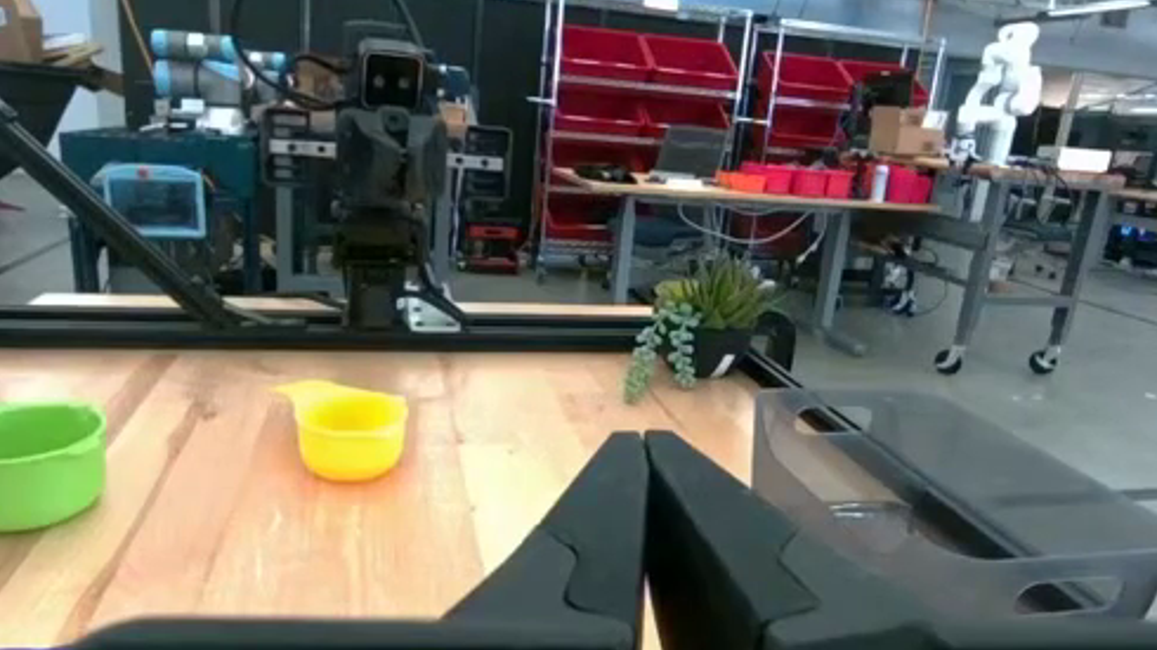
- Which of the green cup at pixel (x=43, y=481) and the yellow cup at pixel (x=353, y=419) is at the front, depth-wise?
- The closer one is the green cup.
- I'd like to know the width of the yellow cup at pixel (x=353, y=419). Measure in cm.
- I'd estimate 6.6cm.
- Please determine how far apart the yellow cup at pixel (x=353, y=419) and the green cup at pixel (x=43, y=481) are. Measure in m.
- Straight line: 0.175m.
